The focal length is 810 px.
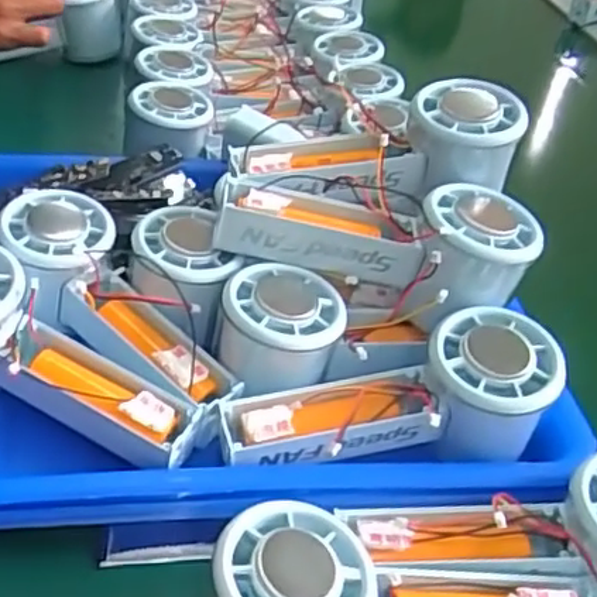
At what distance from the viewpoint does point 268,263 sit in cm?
39.3

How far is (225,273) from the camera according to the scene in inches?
15.33

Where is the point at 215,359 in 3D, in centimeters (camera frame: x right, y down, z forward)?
(-3.9, 2.8, 38.0)

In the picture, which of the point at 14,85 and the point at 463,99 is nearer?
the point at 463,99

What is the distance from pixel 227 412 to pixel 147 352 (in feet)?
0.169

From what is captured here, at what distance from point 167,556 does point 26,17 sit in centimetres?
45.9

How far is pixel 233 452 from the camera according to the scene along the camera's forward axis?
347 millimetres

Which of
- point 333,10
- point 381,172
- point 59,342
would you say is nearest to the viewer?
point 59,342

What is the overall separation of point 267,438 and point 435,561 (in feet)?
0.271

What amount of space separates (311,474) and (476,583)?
0.248 ft

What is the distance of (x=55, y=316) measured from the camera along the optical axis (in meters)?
0.391

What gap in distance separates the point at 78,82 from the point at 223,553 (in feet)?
1.780

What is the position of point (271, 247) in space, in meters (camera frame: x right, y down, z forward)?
(-0.013, -0.025, 0.390)

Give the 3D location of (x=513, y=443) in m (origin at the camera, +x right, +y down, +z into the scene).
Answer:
(0.098, 0.066, 0.387)

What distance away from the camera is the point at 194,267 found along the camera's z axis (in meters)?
0.388

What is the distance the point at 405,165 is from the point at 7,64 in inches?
17.45

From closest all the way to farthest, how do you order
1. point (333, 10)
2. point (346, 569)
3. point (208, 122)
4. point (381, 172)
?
point (346, 569), point (381, 172), point (208, 122), point (333, 10)

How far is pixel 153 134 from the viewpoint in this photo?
1.719 feet

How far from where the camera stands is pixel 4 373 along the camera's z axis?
0.374m

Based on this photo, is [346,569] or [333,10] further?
[333,10]

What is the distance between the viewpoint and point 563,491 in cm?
35.8

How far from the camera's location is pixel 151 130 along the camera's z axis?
52.3 cm

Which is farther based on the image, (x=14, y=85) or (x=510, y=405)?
(x=14, y=85)
